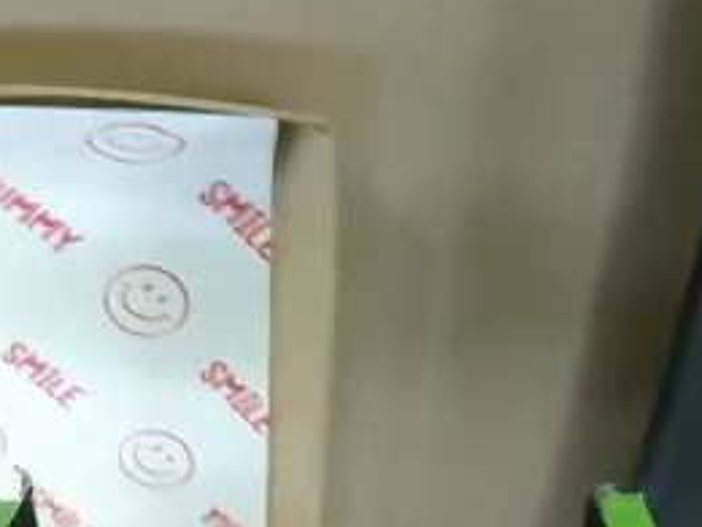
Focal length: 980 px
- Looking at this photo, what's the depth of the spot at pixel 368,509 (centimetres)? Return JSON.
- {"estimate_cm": 23.6}
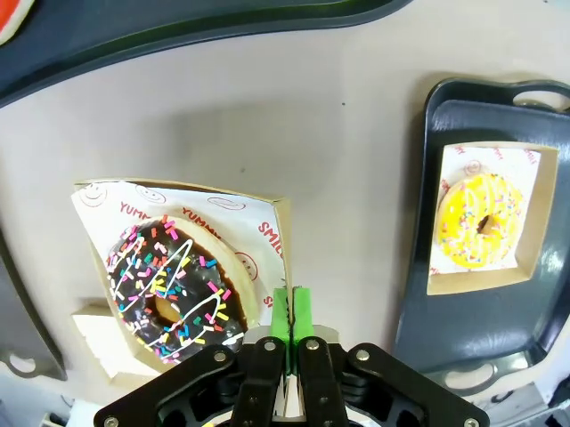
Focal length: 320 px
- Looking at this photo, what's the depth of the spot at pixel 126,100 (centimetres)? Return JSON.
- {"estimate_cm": 24.9}
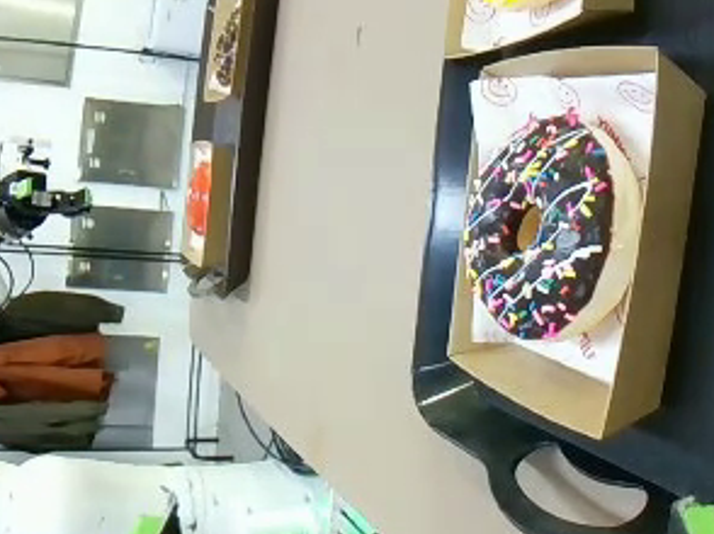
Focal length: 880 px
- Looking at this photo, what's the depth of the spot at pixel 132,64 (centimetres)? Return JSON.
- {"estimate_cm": 426.5}
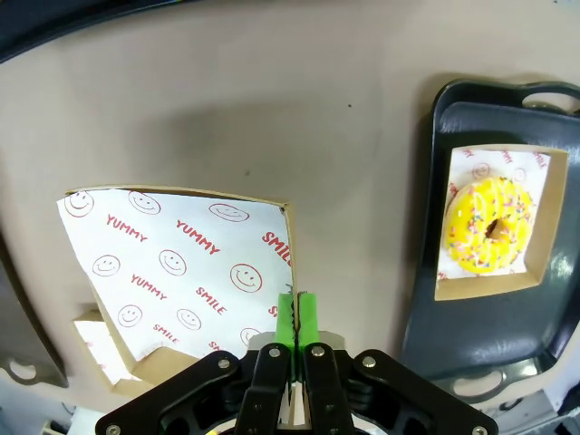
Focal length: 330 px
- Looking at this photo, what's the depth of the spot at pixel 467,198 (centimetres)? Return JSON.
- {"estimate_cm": 24.3}
